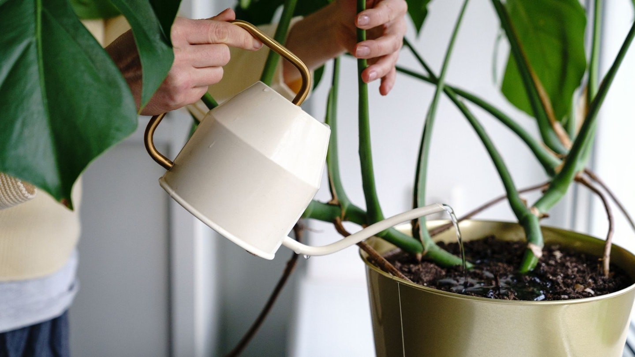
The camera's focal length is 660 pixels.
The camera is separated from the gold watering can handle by 62.4 cm.
